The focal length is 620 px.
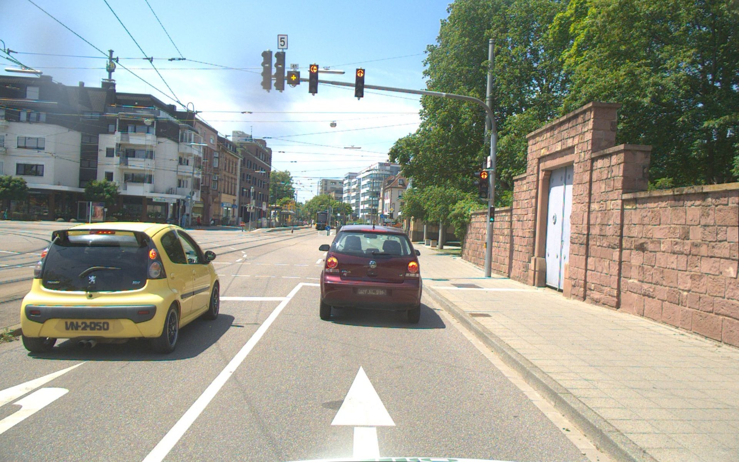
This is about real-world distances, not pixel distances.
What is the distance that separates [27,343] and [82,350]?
1.83ft

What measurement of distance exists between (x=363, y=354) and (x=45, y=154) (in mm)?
71215

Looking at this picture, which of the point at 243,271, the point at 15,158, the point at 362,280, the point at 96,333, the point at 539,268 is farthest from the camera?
the point at 15,158

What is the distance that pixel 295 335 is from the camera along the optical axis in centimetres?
836

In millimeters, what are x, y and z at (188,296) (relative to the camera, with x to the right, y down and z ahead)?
(-2294, 812, 7631)

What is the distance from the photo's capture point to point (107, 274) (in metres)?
6.83

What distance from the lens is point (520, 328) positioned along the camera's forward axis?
8625 mm

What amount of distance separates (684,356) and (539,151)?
997 cm

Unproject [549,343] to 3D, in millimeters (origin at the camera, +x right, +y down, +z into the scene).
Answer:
(2130, 1356, 7614)

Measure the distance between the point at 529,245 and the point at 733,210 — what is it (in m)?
8.97

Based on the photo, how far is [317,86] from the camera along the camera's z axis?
18668 mm

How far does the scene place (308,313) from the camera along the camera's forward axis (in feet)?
33.1

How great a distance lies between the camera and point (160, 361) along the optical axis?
6.76 metres

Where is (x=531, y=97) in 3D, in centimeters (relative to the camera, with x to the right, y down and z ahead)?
(777, -617, 3094)

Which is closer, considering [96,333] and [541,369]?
[541,369]

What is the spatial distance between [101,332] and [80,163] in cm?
7504

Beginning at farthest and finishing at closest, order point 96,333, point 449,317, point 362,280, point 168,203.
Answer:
point 168,203
point 449,317
point 362,280
point 96,333

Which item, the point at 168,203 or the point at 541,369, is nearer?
the point at 541,369

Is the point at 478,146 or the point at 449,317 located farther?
the point at 478,146

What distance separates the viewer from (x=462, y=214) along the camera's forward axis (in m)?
26.7

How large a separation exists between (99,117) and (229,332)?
2919 inches

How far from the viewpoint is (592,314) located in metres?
10.3

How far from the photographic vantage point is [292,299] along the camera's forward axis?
39.0 feet
